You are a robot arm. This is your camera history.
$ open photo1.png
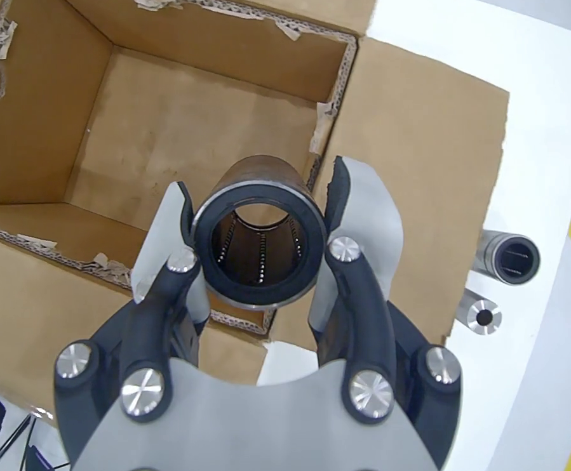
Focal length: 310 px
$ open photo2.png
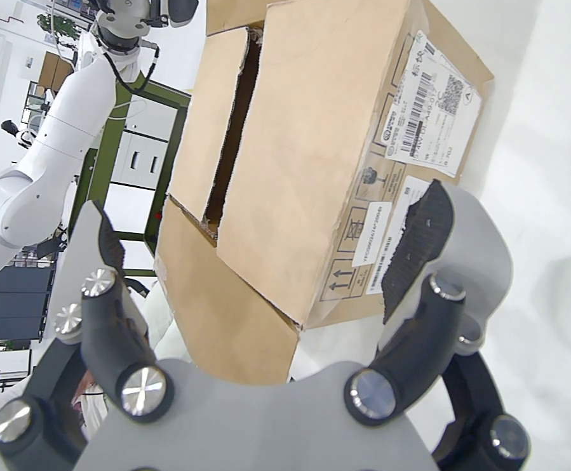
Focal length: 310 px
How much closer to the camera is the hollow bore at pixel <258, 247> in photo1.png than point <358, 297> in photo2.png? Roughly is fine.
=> 118 millimeters
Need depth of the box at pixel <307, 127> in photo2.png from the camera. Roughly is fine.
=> 215 millimeters
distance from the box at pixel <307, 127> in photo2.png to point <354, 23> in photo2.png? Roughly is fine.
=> 78 millimeters
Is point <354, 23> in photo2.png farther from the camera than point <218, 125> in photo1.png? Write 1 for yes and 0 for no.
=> 0
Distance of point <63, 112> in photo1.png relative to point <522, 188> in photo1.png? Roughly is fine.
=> 560 millimeters
